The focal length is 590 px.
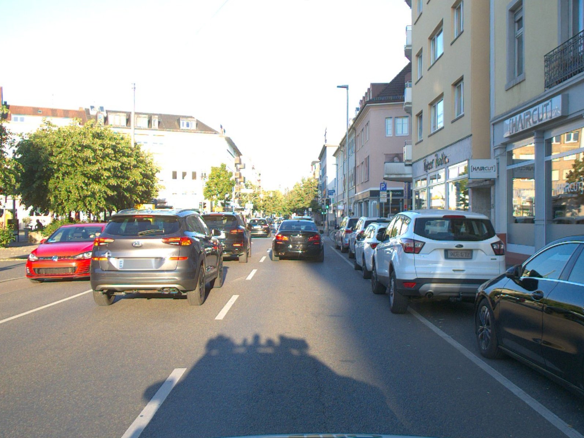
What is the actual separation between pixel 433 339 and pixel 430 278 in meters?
1.57

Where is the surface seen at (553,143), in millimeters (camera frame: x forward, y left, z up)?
(16090, -7223, 1984)

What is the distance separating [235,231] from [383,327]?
1165 centimetres

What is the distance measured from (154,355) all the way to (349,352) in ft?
7.41

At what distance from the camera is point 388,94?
52.2m

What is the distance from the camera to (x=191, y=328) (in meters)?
8.36

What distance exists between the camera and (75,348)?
6.98 metres

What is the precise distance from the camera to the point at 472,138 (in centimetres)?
2196

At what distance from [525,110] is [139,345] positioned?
1373cm

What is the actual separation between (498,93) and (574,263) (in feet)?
50.4

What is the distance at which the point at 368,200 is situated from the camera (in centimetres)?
5482

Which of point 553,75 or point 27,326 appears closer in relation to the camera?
point 27,326

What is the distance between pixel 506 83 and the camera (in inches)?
725

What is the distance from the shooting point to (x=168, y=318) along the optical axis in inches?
364

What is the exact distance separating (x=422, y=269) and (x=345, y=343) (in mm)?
2317

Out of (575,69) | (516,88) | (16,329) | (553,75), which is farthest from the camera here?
(516,88)

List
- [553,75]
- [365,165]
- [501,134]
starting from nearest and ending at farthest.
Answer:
[553,75], [501,134], [365,165]

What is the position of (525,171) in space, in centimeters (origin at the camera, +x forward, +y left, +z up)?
(1916, -767, 149)

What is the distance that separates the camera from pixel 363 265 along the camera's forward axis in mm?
16311

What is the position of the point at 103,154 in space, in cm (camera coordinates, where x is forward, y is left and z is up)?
(3604, 1148, 372)

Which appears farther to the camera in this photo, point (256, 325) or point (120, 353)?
point (256, 325)

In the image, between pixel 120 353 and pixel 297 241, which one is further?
pixel 297 241

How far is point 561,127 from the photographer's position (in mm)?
15038
